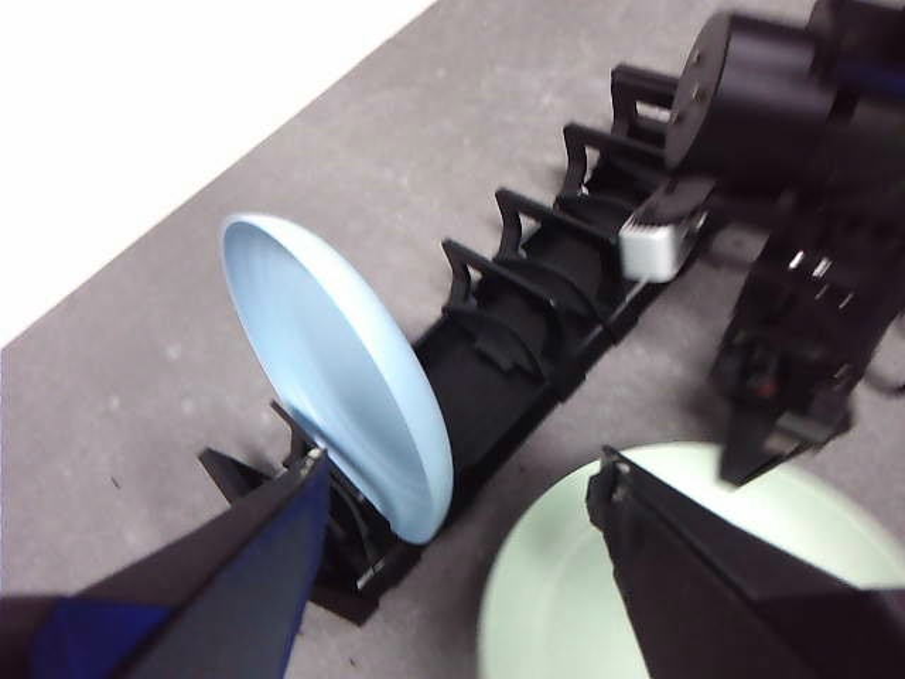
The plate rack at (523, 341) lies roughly 11.9 inches from the fingertips.
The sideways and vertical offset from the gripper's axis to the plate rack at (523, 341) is 1.6 inches right and 3.1 inches down.
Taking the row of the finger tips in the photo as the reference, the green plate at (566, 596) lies below it.
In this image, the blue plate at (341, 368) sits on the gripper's left.
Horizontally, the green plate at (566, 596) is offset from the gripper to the right.
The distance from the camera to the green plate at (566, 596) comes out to 12.6 inches.
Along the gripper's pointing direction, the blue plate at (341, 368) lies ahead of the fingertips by 9.9 inches.
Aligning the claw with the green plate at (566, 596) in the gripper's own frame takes 2.0 inches right and 6.3 inches down.
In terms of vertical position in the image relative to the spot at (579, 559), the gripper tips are further up.
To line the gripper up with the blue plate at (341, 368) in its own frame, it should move 3.0 inches left and 3.3 inches down.
